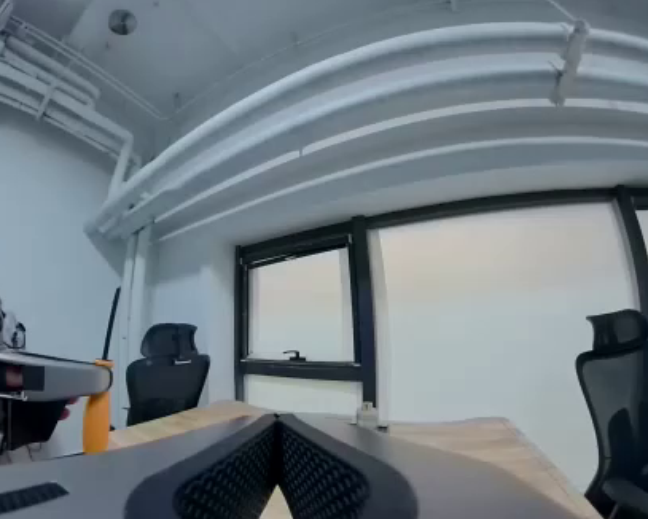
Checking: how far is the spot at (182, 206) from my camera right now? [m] 1.487 m
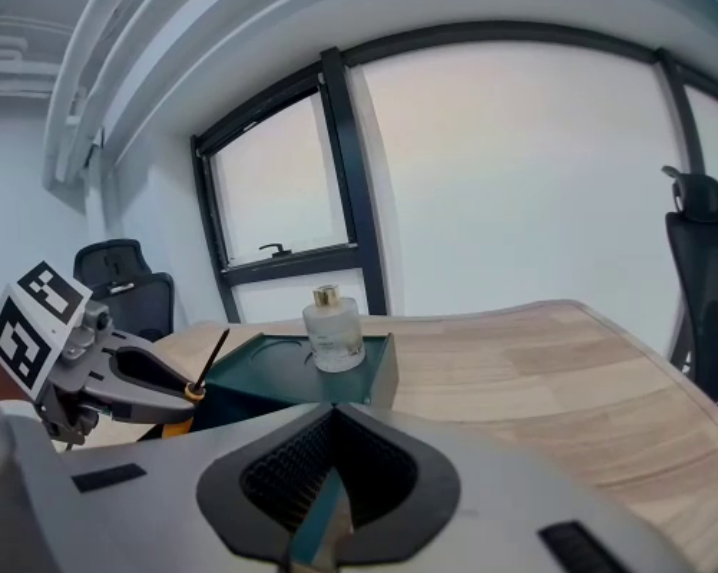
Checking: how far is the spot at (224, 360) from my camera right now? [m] 0.276 m
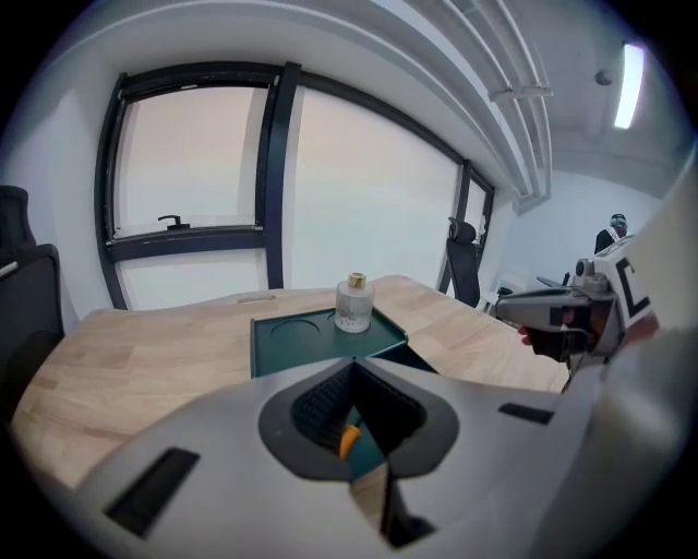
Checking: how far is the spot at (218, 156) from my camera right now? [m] 0.502 m
